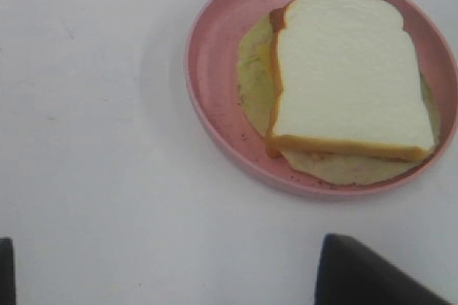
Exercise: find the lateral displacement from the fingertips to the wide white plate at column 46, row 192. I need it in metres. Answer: The camera can't see the wide white plate from here.
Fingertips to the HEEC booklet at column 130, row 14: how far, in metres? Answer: The camera can't see the HEEC booklet from here.
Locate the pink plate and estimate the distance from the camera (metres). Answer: column 213, row 67, 0.411m
